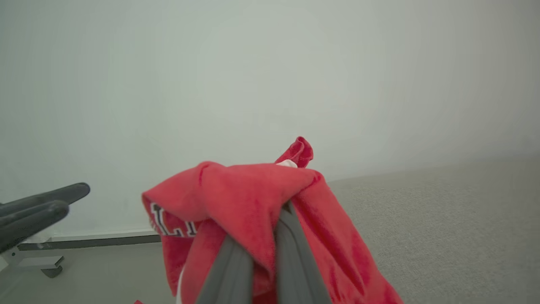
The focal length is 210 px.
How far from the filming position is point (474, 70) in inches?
22.72

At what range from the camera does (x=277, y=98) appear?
616 mm

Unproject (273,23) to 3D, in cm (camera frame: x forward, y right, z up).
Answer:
(53.8, 1.0, 38.3)

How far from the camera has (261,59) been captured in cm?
57.3

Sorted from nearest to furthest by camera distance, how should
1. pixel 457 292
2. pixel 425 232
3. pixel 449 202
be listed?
pixel 457 292 < pixel 425 232 < pixel 449 202

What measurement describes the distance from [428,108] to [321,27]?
416mm

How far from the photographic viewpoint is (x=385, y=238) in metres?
0.292

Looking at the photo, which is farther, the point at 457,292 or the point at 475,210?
the point at 475,210

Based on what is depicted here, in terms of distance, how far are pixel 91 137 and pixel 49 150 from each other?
0.580ft

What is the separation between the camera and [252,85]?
0.601 m

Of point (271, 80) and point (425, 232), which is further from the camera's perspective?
point (271, 80)

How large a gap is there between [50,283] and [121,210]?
0.349 m

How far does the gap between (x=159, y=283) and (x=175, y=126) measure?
0.519m

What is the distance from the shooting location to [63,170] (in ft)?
2.298

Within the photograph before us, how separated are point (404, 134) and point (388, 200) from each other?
16.65 inches

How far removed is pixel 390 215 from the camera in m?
0.327

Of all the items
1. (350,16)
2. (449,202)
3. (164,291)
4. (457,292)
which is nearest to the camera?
(457,292)

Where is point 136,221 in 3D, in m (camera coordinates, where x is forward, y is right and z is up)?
(0.797, -0.522, -0.208)

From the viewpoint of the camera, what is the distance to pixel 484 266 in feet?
0.713

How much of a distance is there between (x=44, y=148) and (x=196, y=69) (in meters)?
0.608

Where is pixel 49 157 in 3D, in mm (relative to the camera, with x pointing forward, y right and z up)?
(680, -764, 37)

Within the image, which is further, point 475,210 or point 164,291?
point 164,291

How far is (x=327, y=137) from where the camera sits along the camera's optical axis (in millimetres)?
671
